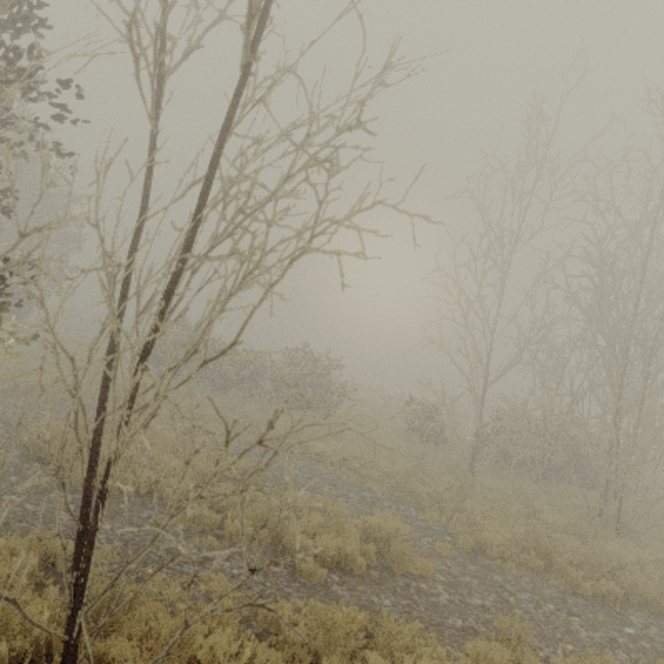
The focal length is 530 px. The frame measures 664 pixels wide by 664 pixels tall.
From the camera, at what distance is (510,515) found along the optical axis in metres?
16.1

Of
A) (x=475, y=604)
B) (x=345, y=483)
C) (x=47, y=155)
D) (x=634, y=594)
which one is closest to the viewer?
(x=47, y=155)

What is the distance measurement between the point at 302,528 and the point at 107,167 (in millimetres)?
7686

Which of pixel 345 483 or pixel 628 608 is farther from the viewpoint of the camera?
pixel 345 483

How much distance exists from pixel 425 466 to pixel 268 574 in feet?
40.4

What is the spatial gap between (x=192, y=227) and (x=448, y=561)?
9835 millimetres

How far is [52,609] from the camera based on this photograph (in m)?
6.26

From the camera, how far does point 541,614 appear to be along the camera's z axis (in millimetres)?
10337

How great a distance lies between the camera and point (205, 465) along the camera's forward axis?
13.6 m

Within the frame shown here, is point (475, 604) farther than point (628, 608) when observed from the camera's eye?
No

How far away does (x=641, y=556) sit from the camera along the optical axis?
14.9 m

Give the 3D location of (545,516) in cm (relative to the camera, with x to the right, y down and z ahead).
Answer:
(608, 522, 1576)

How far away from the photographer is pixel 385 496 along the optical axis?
16.1 m

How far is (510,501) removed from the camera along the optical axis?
56.1 ft

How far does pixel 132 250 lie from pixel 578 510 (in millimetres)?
18328

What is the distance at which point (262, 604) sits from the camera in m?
5.09

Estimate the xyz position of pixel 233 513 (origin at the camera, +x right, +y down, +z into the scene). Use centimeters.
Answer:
(-200, 362, 1102)

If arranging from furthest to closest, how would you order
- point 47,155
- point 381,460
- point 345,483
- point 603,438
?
point 603,438 → point 381,460 → point 345,483 → point 47,155

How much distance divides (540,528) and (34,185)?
27.8 meters

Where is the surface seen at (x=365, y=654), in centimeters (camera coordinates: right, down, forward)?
(44, 435, 759)

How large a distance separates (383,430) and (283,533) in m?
16.1

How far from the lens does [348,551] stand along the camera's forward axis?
10318 mm

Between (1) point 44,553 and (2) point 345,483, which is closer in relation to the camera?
(1) point 44,553
